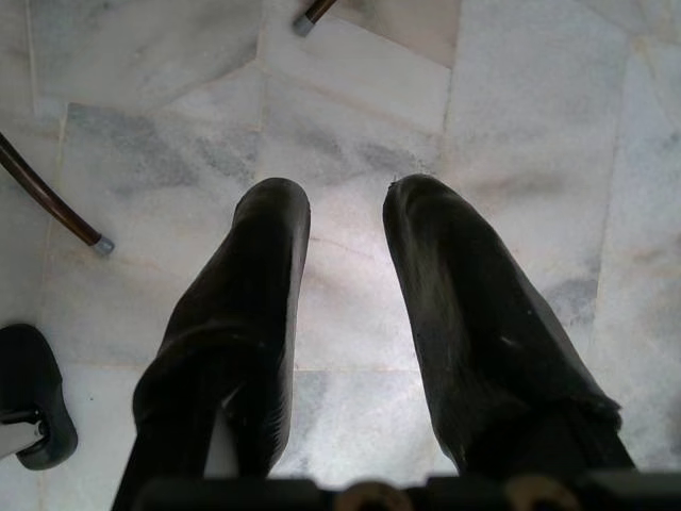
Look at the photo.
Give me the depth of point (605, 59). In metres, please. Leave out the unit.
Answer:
0.769
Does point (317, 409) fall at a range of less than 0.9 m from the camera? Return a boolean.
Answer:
True
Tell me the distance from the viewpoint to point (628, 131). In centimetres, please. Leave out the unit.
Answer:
77.4
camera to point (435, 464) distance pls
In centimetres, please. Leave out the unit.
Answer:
71.2
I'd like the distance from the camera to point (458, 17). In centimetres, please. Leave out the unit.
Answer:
70.8
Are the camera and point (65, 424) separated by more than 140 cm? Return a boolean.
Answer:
False
